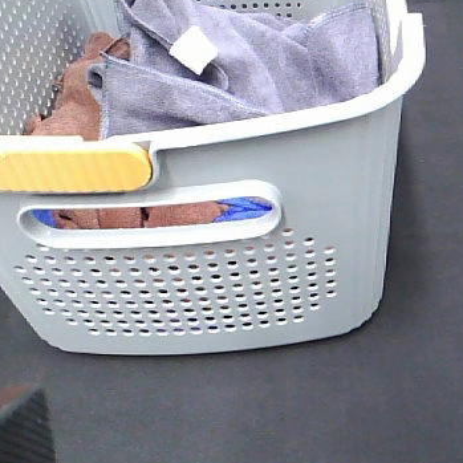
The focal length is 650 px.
The distance from the fingertips to the towel at (268, 61) is 15.6 in.
The straight-line distance between the gripper tips and the basket at (202, 281) is 9.1 in.
